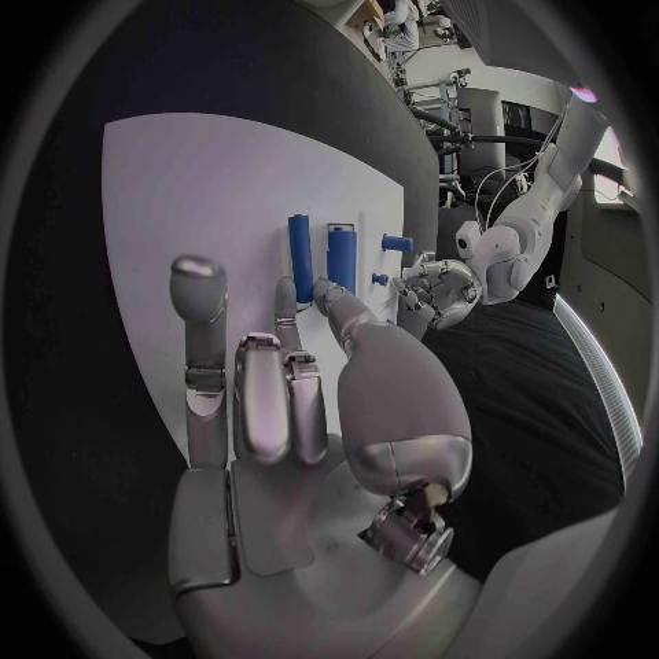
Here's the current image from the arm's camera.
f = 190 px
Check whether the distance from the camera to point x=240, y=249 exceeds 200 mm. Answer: no
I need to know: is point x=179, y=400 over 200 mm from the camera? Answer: no
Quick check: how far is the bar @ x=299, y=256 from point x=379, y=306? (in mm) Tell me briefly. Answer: About 185 mm apart.
